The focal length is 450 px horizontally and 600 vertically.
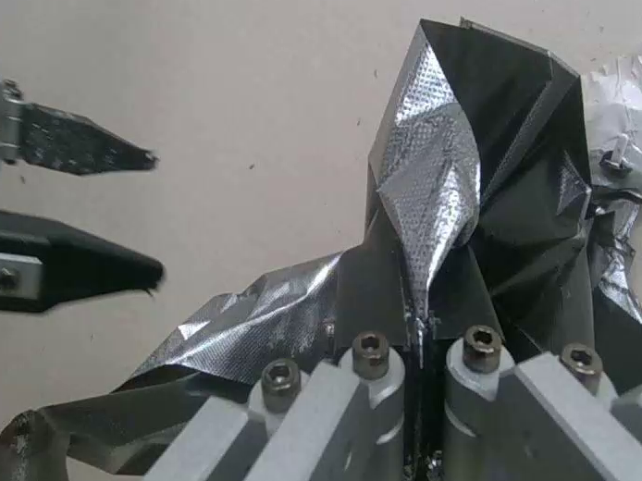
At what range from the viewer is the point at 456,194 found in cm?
12.4

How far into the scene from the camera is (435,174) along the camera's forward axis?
130 mm

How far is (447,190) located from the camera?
0.413ft

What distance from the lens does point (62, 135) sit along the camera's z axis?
0.722ft
